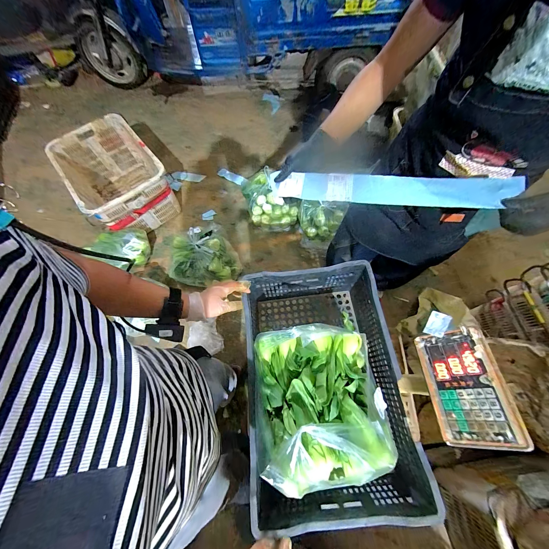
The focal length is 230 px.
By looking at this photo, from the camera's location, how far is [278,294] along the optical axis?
2.812ft

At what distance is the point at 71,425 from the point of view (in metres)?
0.17

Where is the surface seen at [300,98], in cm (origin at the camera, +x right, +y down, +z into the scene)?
(23.3, -157.3, 208.9)

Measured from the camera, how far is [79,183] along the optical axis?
1.52 m

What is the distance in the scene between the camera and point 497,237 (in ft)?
4.49

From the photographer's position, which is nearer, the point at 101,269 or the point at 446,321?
the point at 101,269

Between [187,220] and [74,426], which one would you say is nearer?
[74,426]

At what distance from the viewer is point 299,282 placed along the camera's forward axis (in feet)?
2.55

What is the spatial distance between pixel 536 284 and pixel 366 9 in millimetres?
1697

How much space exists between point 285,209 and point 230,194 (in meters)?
0.49

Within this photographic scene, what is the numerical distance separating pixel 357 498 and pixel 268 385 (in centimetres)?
32.7

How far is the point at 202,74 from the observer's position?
1735 millimetres

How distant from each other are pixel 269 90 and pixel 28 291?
8.300 feet

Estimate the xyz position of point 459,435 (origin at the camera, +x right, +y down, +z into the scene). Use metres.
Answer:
(0.407, 0.355, 0.515)

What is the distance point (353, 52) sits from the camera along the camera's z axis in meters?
1.58

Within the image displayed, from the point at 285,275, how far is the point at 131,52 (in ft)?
7.37

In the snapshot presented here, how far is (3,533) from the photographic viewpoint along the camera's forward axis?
0.13 meters

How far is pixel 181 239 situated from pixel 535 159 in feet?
4.01

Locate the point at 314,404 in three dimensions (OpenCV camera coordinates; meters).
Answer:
(0.099, 0.320, 0.579)

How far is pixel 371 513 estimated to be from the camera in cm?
49.8

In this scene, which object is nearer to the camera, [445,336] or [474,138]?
[474,138]

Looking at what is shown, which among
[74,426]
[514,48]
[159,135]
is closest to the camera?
[74,426]

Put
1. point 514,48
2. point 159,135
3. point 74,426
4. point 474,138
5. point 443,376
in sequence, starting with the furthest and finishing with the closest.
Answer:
point 159,135 → point 443,376 → point 474,138 → point 514,48 → point 74,426
